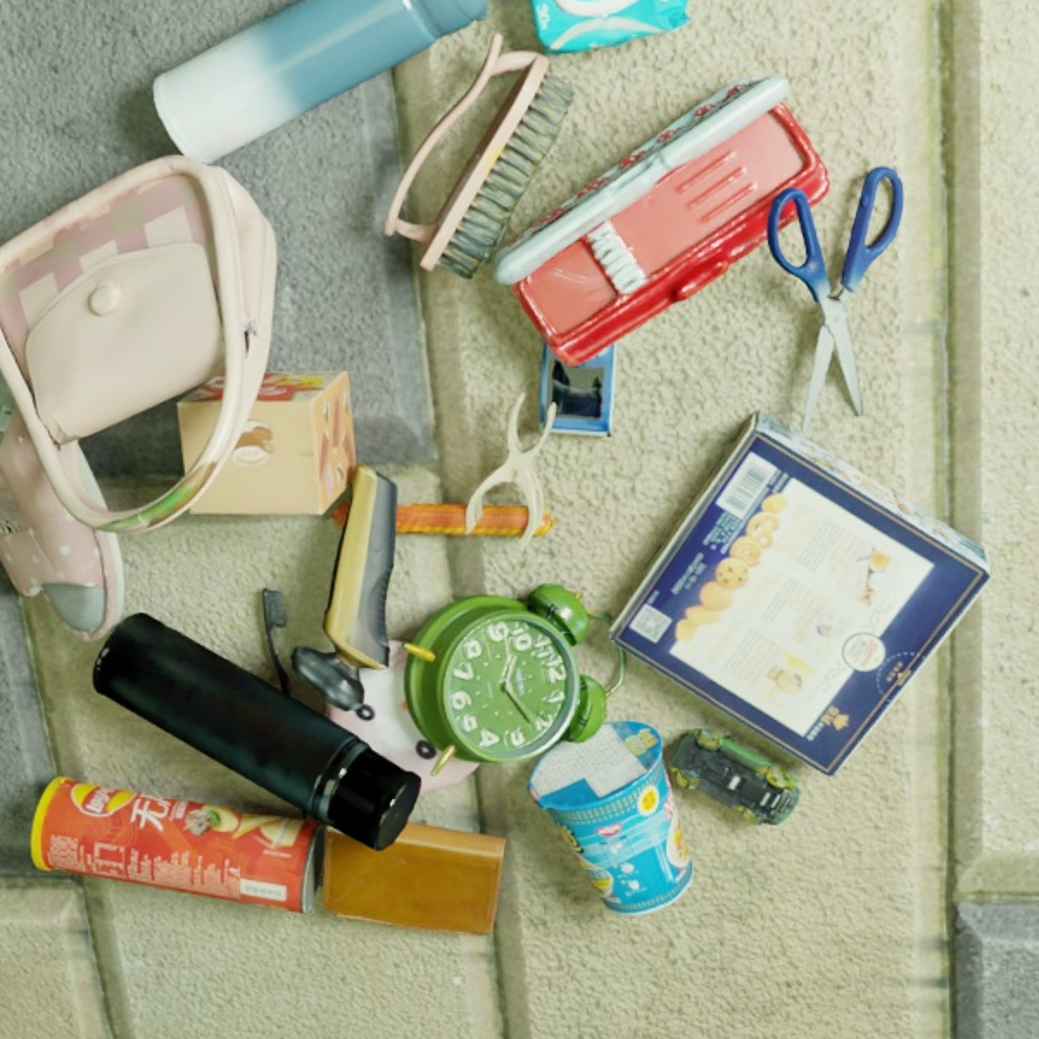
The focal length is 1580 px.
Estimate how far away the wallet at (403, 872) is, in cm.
117.4
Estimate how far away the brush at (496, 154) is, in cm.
99.0
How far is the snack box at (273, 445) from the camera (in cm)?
106.2
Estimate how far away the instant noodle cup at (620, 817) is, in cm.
110.8
